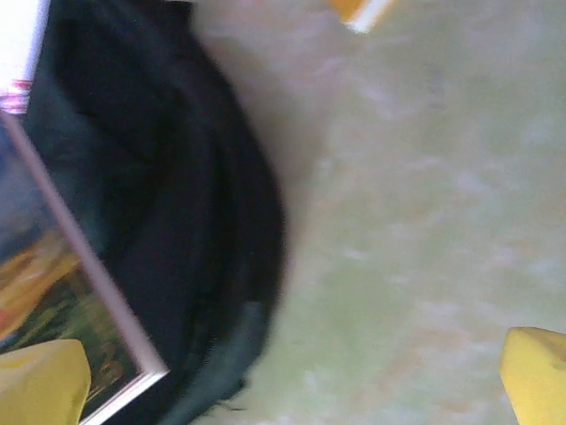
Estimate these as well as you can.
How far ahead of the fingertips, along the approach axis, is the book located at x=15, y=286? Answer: ~0.101 m
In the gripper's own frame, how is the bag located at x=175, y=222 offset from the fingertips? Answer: Left: 0.084 m, down: 0.081 m, forward: 0.206 m
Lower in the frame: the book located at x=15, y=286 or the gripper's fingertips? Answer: The gripper's fingertips
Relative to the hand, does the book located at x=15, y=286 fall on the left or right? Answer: Left
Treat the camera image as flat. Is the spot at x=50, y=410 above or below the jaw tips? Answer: Below
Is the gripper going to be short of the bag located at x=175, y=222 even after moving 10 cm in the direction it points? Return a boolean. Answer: True
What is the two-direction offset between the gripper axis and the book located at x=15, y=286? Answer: Left: 0.140 m, down: 0.061 m
